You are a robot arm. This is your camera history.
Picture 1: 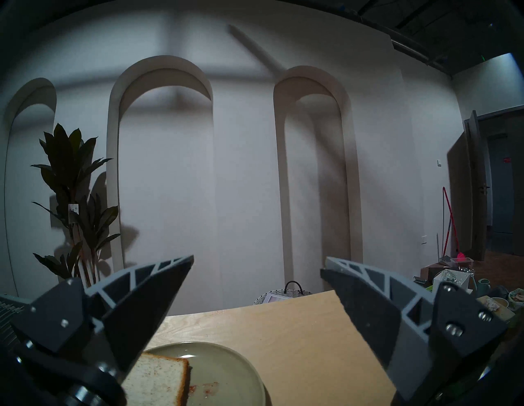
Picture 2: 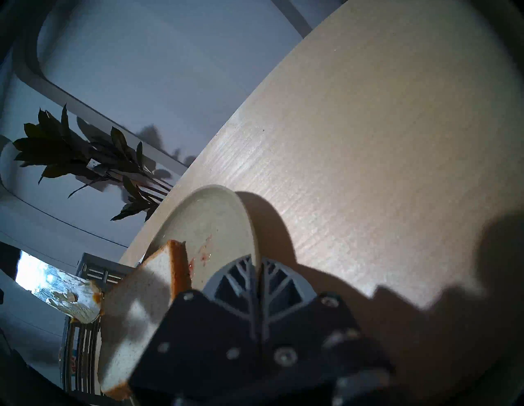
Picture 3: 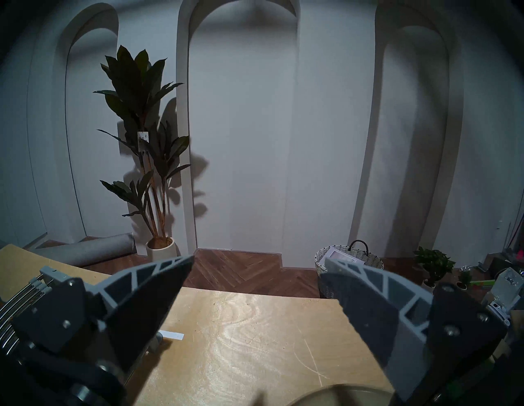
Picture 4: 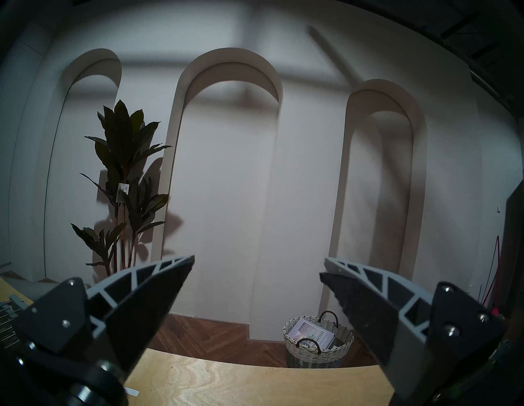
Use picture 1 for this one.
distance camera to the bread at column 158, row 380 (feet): 0.6
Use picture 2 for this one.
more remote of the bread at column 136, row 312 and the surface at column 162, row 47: surface at column 162, row 47
